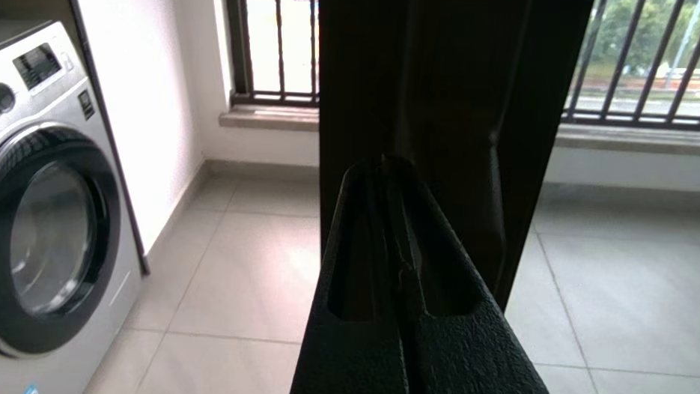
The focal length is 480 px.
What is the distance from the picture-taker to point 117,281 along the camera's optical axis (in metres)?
1.36

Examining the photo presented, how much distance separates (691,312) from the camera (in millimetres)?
1495

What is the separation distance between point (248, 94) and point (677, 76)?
183.9 centimetres

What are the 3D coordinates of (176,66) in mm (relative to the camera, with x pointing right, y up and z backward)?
(-656, 490, -1787)

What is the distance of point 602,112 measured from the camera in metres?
2.13

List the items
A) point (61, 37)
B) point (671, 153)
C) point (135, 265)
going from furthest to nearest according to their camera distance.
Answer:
point (671, 153) → point (135, 265) → point (61, 37)

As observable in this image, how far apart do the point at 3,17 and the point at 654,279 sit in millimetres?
2060

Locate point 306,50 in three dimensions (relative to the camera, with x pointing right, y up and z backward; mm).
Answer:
(-190, 621, -2033)

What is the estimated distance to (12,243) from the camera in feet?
3.04

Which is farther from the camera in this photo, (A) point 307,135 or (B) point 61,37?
(A) point 307,135

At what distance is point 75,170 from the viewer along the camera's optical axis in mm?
1130

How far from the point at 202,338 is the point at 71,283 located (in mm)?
381

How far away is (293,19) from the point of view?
1987mm

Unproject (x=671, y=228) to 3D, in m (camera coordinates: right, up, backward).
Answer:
(1.208, -0.117, -1.822)

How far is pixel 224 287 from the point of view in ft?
5.00

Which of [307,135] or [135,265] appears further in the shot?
[307,135]

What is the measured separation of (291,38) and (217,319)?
1.21 metres

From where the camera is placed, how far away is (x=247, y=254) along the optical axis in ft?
5.39

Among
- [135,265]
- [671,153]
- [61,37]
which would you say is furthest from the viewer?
[671,153]

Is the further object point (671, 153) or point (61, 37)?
point (671, 153)

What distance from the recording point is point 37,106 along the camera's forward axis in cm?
98.0

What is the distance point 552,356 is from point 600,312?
260 mm

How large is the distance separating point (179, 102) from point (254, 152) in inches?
14.70
